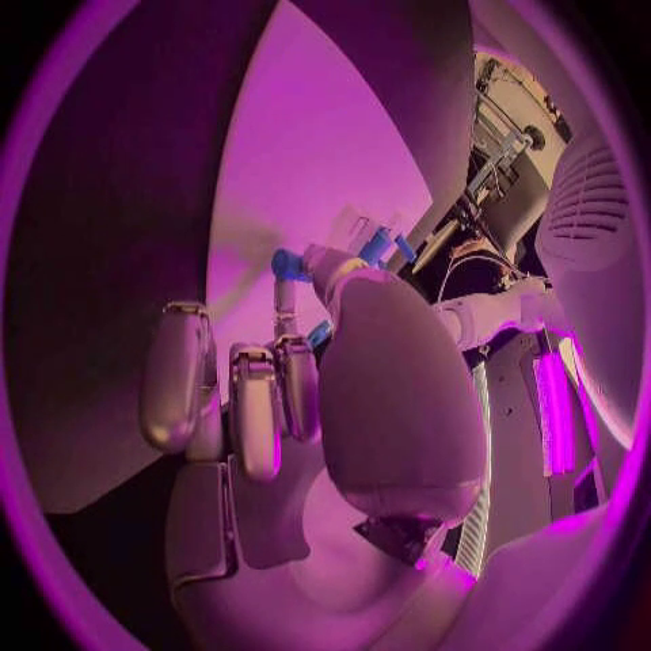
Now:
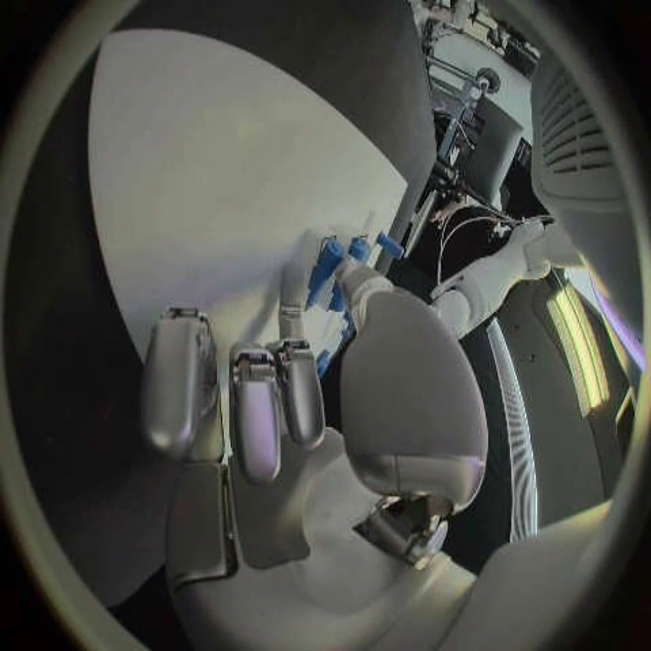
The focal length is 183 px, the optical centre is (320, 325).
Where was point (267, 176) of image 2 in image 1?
[339, 153]
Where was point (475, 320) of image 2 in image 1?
[464, 344]
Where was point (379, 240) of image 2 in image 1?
[397, 240]
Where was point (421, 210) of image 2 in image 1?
[438, 233]
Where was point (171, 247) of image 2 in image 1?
[267, 169]
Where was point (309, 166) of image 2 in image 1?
[366, 158]
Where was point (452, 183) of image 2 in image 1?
[473, 219]
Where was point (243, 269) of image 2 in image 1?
[301, 211]
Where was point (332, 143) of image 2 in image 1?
[386, 148]
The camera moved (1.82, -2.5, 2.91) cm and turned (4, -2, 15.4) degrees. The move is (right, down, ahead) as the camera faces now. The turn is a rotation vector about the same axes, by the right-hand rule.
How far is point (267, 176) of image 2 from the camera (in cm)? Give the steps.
Match in image 1: (339, 153)
Lens distortion: too large to triangulate
Estimated depth: about 7.5 cm
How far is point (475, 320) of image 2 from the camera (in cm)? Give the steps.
Match in image 1: (464, 344)
Lens distortion: too large to triangulate
Estimated depth: about 32.0 cm
